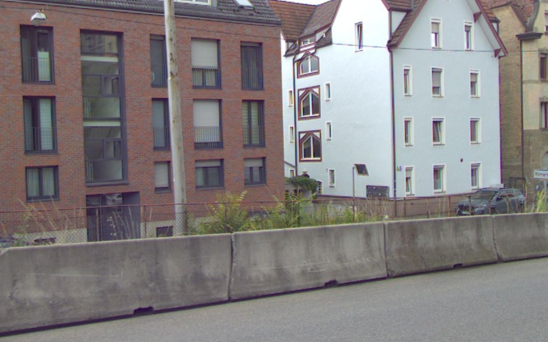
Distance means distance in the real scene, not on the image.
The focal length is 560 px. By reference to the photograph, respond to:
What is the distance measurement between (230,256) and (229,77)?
20.5 metres

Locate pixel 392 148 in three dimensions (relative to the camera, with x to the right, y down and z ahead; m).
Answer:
(6.68, -1.25, 34.06)

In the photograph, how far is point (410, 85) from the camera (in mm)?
34939

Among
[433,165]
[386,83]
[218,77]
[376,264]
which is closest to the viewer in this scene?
[376,264]

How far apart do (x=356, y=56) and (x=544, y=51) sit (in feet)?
52.4

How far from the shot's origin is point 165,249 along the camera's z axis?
6.67 metres

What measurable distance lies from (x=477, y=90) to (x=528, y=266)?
30945mm

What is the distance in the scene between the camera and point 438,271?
9.04 m

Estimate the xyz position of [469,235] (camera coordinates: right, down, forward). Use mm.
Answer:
(3428, 1110, 10809)

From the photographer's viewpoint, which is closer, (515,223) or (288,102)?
(515,223)

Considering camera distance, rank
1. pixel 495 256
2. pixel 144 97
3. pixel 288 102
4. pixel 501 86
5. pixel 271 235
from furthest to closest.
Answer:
pixel 501 86
pixel 288 102
pixel 144 97
pixel 495 256
pixel 271 235

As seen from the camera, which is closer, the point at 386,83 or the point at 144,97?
the point at 144,97

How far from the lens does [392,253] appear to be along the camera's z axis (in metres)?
9.26

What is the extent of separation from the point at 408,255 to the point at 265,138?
63.9 ft

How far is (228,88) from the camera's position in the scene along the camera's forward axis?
89.0ft

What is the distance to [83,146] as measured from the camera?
26.2 meters

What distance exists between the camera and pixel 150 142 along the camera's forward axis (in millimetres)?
24619

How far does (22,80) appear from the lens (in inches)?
828

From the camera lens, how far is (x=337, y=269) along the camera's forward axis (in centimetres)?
828

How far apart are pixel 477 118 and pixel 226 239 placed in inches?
1358

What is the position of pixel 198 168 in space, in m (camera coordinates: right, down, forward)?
(-3.65, -0.12, 26.56)

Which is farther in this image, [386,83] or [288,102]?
[288,102]

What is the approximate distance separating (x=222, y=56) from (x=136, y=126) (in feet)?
18.4
